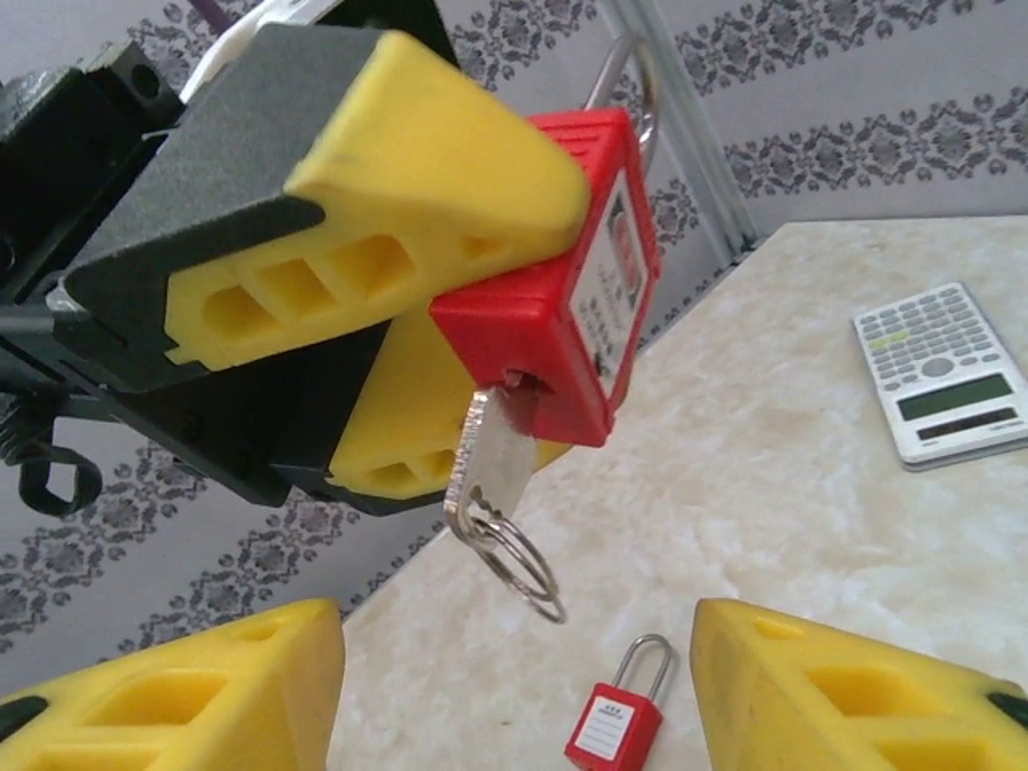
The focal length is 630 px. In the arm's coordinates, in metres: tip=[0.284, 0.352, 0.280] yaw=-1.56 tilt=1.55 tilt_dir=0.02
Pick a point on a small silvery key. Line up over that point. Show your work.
Small silvery key: pixel (495, 455)
Where the gripper would land: (518, 630)
Gap right in the image ≈ 0.008 m (measured in the arm's xy plane; from this camera angle, the point appears left of the landing spot)
Gap up in the image ≈ 0.015 m
Image right, in the arm's axes = (cos(yaw), sin(yaw)) = (cos(-1.56), sin(-1.56)) = (0.011, -1.000)
Image up, in the arm's axes = (-sin(yaw), cos(yaw)) = (1.000, 0.011)
Move = gap right × image right + gap up × image up = 0.008 × (0.011, -1.000) + 0.015 × (1.000, 0.011) = (0.015, -0.008) m
Goal = tip + move = (0.284, 0.352) + (0.015, -0.008) = (0.299, 0.344) m
Length of the move = √(0.015² + (-0.008)²) = 0.017 m
Lined up before the move (within 0.02 m)? 0.017 < 0.02, so yes
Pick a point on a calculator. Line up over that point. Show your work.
Calculator: pixel (945, 376)
Where the gripper would land: (518, 630)
Gap right in the image ≈ 0.187 m
Gap up in the image ≈ 0.304 m
Image right, in the arm's axes = (cos(yaw), sin(yaw)) = (cos(-1.56), sin(-1.56)) = (0.011, -1.000)
Image up, in the arm's axes = (-sin(yaw), cos(yaw)) = (1.000, 0.011)
Move = gap right × image right + gap up × image up = 0.187 × (0.011, -1.000) + 0.304 × (1.000, 0.011) = (0.306, -0.184) m
Goal = tip + move = (0.284, 0.352) + (0.306, -0.184) = (0.590, 0.168) m
Length of the move = √(0.306² + (-0.184)²) = 0.357 m
Lined up before the move (within 0.02 m)? 0.357 ≥ 0.02, so no
